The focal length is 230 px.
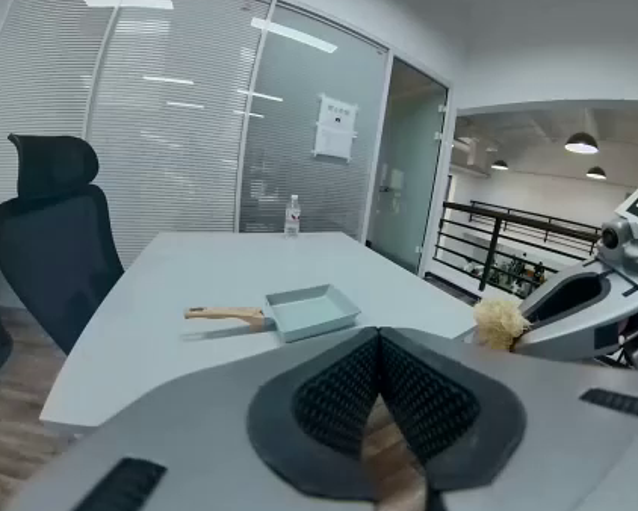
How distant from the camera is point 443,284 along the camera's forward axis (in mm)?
2313

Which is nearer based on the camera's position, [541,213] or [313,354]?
[313,354]

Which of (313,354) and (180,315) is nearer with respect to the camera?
(313,354)

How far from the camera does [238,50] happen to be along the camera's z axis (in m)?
1.15

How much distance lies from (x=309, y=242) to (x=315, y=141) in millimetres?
926

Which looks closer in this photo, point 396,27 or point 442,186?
point 396,27

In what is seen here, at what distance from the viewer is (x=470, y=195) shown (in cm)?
264.7

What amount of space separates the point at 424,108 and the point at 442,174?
791 millimetres

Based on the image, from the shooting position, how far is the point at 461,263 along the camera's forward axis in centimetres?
235.9

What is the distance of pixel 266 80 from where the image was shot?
1.30 m

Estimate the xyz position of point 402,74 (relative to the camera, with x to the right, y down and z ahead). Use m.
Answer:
(0.741, -1.762, 1.677)

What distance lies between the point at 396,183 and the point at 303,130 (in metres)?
1.25

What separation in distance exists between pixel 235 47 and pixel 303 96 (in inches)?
22.80

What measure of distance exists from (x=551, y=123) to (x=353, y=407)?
331.5 centimetres

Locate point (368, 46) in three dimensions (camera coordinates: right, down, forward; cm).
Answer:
(31.7, -174.4, 139.1)

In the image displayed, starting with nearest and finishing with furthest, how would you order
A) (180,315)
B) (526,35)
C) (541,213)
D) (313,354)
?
(313,354), (180,315), (526,35), (541,213)

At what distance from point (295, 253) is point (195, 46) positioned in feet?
4.83

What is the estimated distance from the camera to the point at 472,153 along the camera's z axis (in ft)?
7.64

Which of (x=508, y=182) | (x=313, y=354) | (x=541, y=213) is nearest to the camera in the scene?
(x=313, y=354)

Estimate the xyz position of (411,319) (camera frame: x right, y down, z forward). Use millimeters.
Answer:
(217, 163, 520)

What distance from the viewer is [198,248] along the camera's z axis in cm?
86.8

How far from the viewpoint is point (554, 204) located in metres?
1.74

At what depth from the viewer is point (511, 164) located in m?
2.08
